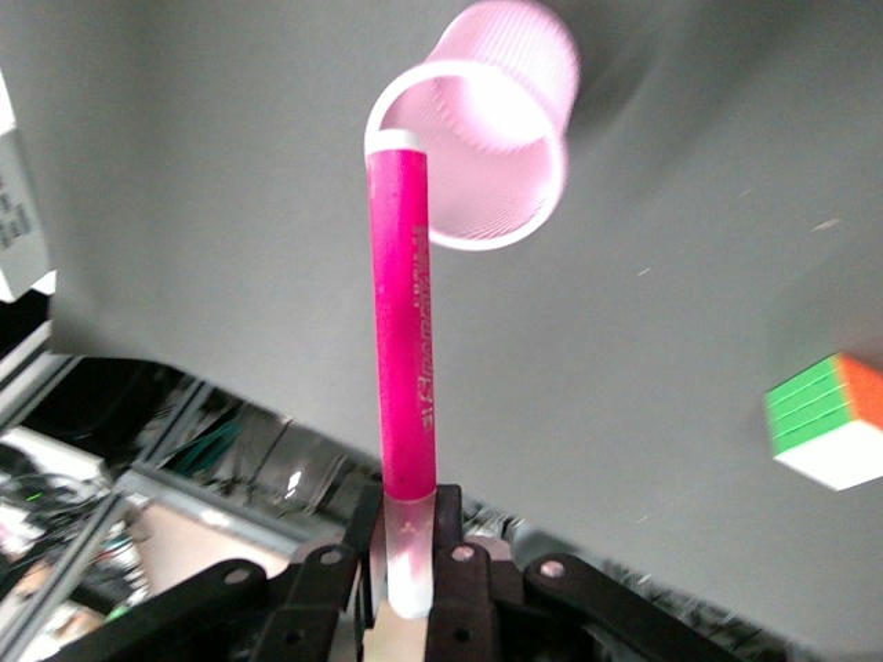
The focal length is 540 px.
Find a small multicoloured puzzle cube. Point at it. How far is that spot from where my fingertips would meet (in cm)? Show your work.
Where the fingertips would meet: at (412, 539), depth: about 16.4 cm
Small multicoloured puzzle cube: at (825, 413), depth: about 35.9 cm
Forward = object depth - fingertip depth = 35.9 - 16.4 = 19.5 cm
Right of the fingertips: about 26.8 cm
Down from the fingertips: about -1.1 cm
Total distance = sqrt(forward^2 + right^2 + down^2) = sqrt(19.5^2 + 26.8^2 + (-1.1)^2) = 33.2 cm
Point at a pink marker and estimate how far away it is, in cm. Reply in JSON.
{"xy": [393, 152], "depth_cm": 12.6}
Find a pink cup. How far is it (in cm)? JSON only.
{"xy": [489, 99], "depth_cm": 30.5}
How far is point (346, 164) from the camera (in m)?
0.370
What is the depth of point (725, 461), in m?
0.491
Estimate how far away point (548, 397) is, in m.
0.494
